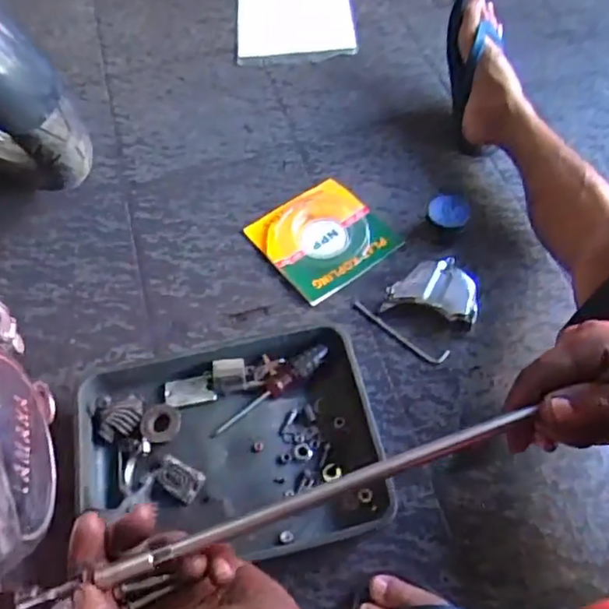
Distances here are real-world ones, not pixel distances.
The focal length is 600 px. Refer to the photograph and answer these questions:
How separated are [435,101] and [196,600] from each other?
3.175 feet

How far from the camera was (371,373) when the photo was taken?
0.794m

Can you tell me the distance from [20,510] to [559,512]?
0.596 m

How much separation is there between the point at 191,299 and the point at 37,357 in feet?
0.751

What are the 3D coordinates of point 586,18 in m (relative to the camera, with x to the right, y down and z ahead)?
(0.547, -0.555, 1.160)

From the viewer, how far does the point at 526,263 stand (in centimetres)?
87.9

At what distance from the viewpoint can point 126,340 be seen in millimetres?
841

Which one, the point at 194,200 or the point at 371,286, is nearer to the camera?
the point at 371,286

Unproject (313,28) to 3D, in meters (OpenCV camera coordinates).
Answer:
(0.021, -0.647, 1.402)

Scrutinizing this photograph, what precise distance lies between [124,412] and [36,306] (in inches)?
9.67

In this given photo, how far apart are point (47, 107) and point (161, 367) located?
0.341 metres

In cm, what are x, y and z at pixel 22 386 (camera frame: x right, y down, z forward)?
(-18.4, 5.3, 38.9)

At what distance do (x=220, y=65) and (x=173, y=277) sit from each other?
1.576ft

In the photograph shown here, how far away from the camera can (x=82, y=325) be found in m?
0.860

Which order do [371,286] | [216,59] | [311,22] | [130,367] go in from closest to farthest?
[130,367], [371,286], [216,59], [311,22]

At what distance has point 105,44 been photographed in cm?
117.5

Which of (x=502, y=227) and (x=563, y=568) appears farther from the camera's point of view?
(x=502, y=227)

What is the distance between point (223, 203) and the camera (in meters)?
0.958

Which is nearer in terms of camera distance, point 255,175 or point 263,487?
point 263,487

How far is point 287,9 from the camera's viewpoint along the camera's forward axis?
4.391 ft

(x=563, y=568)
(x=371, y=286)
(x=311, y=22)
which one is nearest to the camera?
(x=563, y=568)

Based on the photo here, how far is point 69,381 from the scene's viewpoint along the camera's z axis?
0.799 metres

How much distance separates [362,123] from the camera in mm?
1035
